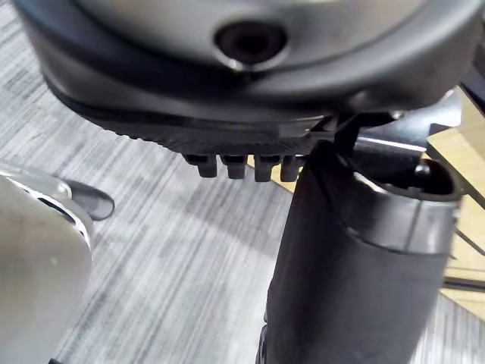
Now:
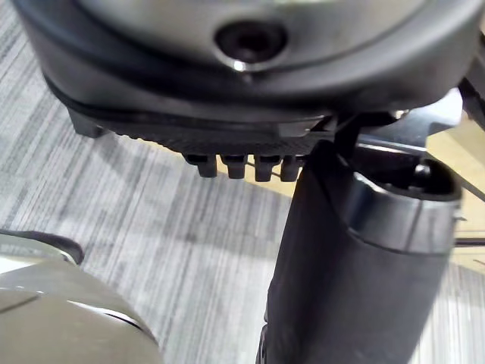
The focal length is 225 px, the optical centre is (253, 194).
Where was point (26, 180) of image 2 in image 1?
[85, 137]
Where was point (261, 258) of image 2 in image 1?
[269, 256]
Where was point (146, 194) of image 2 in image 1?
[179, 171]
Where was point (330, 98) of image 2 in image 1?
on the gripper
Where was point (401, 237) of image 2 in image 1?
moved
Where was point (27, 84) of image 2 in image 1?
hidden
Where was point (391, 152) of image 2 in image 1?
moved
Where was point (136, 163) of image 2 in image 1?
hidden
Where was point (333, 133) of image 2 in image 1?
on the gripper
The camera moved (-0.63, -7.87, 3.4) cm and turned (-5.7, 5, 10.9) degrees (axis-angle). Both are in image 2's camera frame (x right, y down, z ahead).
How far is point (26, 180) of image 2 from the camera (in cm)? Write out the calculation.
Match in image 1: (85, 137)
Lens distortion: small
Corrected for the turn = (85, 137) rotated by (5.7, -5, -10.9) degrees = (36, 146)
Parallax in y = 146 - 180 = -34 px
Pixels from centre = 146 - 194 = -48 px
Depth = (focal length × move down - pixels from centre × move ahead) / parallax = (225 × (-7.87) - (-48) × 3.4) / (-34) = (-1770.75 - (-163.2)) / (-34) = -1607.55 / (-34) = 47.3 cm
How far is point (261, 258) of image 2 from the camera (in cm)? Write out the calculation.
Match in image 1: (269, 256)
Lens distortion: small
Corrected for the turn = (269, 256) rotated by (5.7, -5, -10.9) degrees = (258, 230)
Parallax in y = 230 - 258 = -28 px
Pixels from centre = 230 - 194 = 36 px
Depth = (focal length × move down - pixels from centre × move ahead) / parallax = (225 × (-7.87) - 36 × 3.4) / (-28) = (-1770.75 - 122.4) / (-28) = -1893.15 / (-28) = 67.6 cm
